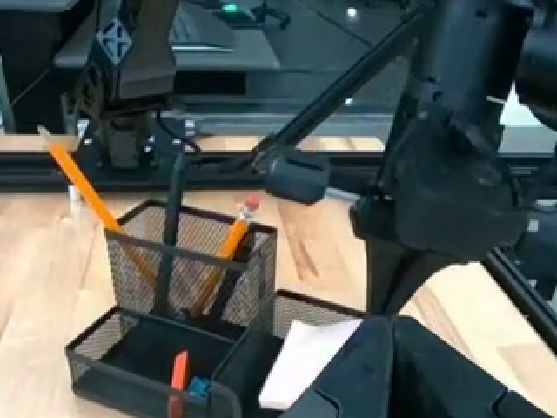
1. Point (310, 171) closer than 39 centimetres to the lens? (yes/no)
yes
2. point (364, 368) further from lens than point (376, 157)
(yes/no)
no
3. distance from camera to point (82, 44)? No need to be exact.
99 centimetres
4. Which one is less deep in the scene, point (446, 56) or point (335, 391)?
point (335, 391)
